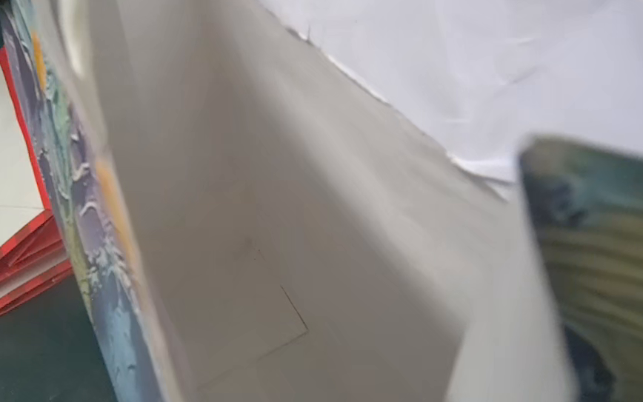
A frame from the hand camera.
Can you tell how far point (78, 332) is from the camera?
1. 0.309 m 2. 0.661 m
1
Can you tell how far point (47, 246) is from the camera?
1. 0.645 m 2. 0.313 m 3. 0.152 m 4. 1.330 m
2
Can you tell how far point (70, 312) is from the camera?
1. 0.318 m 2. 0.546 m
1
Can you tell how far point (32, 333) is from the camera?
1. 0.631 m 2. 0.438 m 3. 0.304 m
3
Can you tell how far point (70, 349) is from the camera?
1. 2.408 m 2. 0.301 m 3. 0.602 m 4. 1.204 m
2
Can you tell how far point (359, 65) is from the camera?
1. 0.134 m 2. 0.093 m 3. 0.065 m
1
